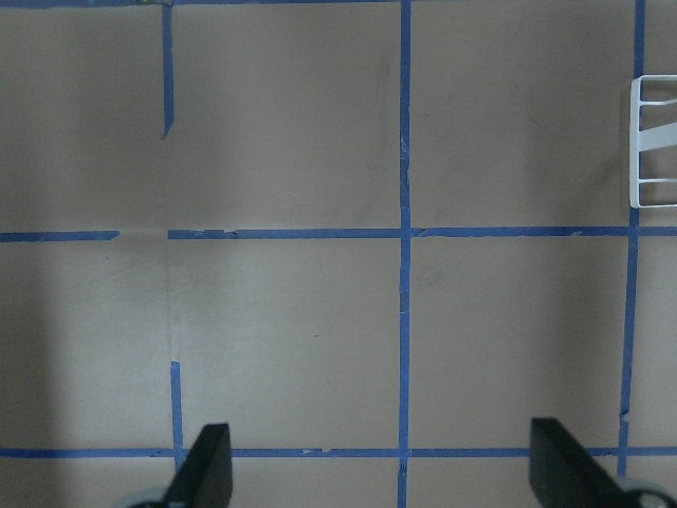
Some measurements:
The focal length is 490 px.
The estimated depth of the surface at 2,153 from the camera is 20.2 in.
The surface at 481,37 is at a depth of 19.5 in.
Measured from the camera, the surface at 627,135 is 19.7 in away.
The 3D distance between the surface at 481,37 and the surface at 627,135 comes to 7.1 in.
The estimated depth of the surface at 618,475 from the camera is 21.1 in.
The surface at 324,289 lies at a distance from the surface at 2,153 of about 14.4 in.
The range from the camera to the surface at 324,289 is 20.5 in.
